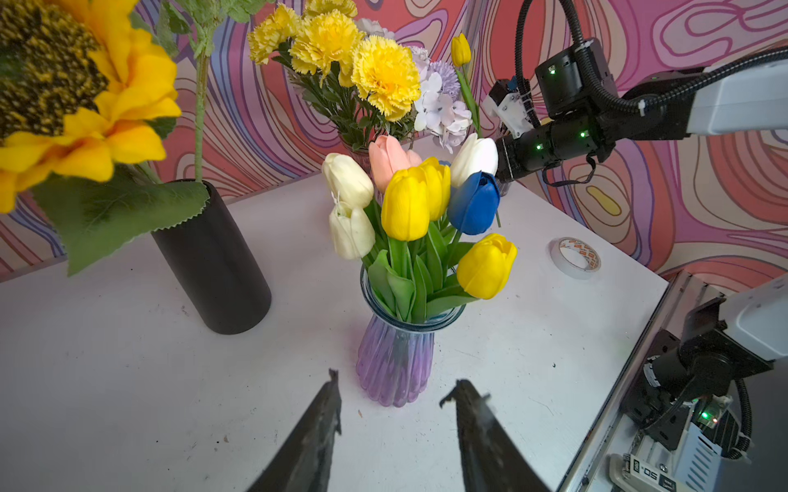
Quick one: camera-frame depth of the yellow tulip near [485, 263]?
Looking through the camera, the yellow tulip near [485, 263] is about 6.7 inches away.
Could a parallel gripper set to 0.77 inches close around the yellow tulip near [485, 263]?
No.
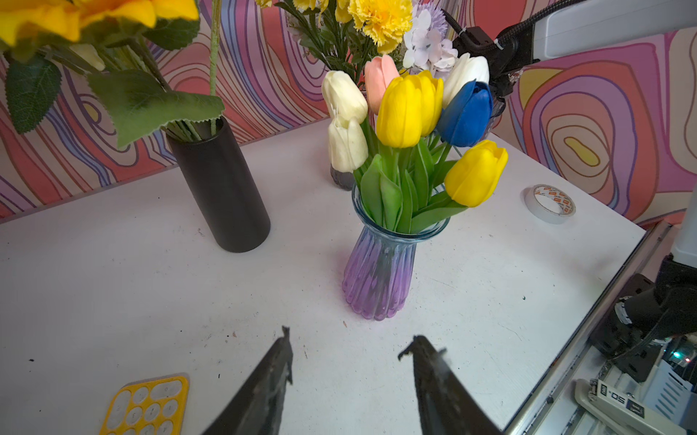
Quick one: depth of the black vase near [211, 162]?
Looking through the camera, the black vase near [211, 162] is about 12.1 inches away.
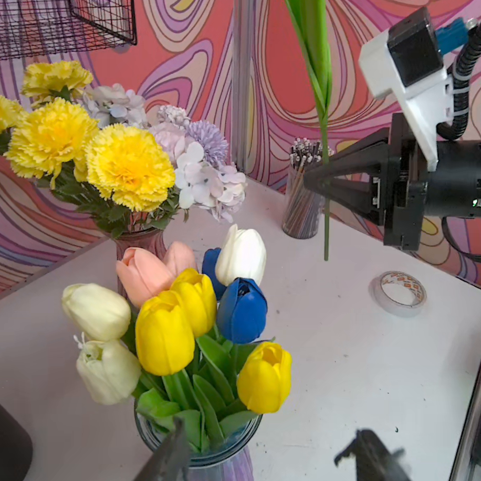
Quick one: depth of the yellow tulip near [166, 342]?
Looking through the camera, the yellow tulip near [166, 342] is about 7.8 inches away.
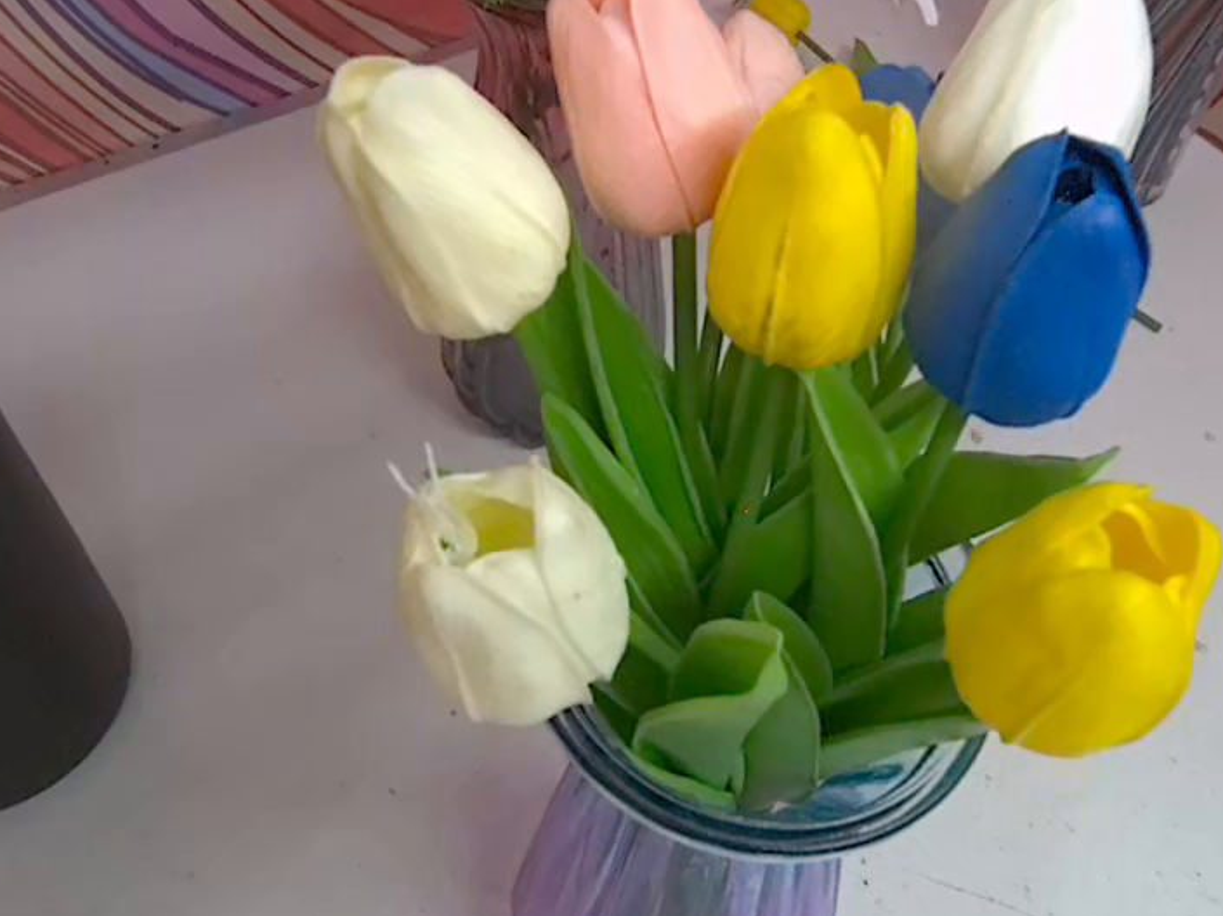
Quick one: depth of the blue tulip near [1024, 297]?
Looking through the camera, the blue tulip near [1024, 297] is about 6.5 inches away.
